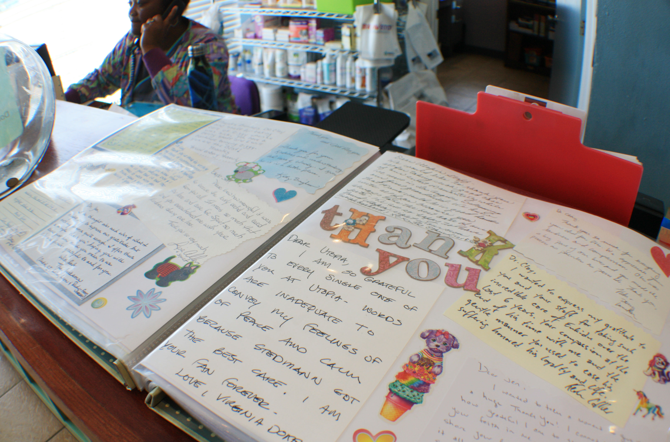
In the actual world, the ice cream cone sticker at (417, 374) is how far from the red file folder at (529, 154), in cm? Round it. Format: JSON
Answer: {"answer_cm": 27}
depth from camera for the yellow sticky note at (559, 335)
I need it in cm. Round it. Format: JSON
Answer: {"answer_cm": 34}
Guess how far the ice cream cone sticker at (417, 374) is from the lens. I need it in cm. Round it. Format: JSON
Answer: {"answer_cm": 32}
